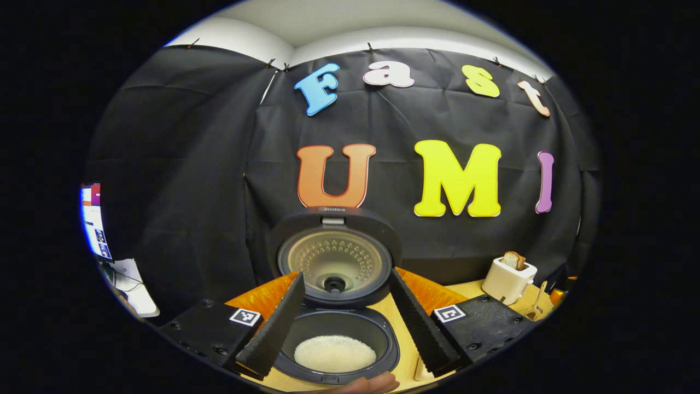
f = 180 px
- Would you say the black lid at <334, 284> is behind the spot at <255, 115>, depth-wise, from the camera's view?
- no
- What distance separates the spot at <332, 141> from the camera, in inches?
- 24.8 in
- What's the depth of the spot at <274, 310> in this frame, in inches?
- 2.9 in
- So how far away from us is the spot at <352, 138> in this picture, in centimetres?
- 61.0 cm
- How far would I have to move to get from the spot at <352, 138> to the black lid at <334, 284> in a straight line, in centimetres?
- 54.6 cm
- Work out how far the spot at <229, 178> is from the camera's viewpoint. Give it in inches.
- 24.5 in
